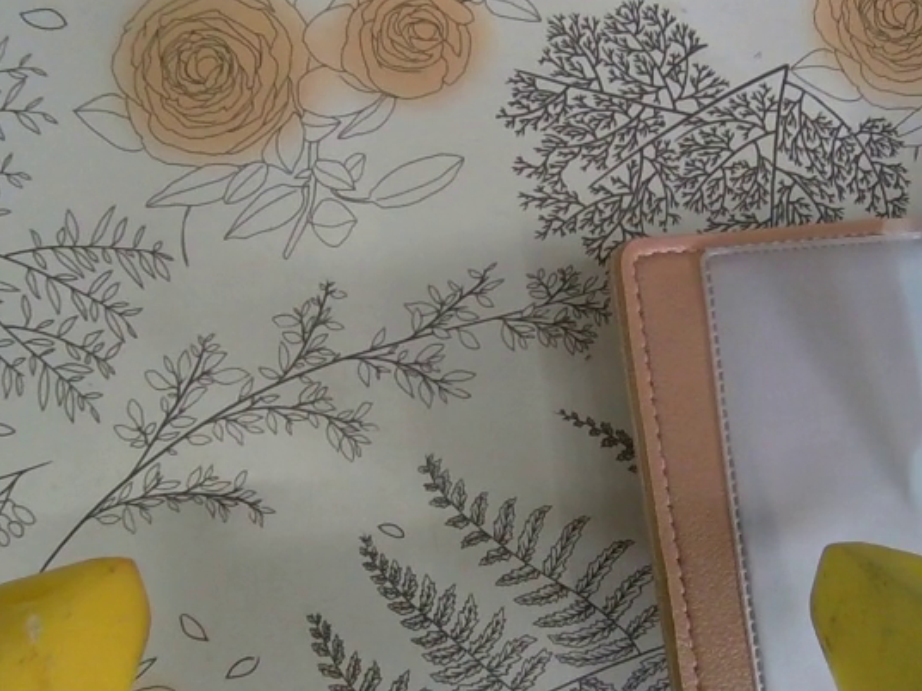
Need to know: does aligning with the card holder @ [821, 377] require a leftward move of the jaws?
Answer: No.
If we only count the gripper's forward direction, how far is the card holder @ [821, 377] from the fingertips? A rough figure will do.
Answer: Around 4 centimeters.
